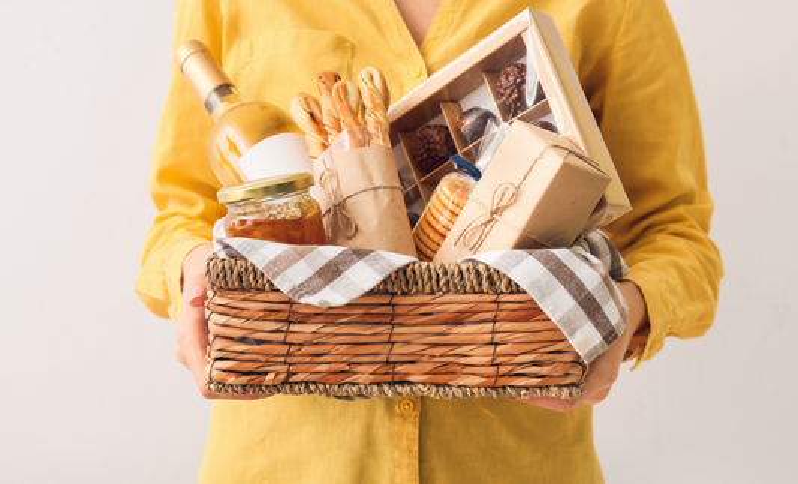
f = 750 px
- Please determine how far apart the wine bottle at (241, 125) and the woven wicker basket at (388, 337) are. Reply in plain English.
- Estimated: 25.0 cm.
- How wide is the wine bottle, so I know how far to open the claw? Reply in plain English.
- Just about 7.0 cm.
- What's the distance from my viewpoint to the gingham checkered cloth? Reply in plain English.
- I'd say 51.2 cm.
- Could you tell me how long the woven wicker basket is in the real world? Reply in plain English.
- It comes to about 25.8 cm.
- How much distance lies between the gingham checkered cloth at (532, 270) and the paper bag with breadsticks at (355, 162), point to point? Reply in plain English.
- Somewhere around 18.2 cm.
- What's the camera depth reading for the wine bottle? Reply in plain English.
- Maybe 66.1 cm.
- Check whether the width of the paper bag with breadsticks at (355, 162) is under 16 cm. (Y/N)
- Y.
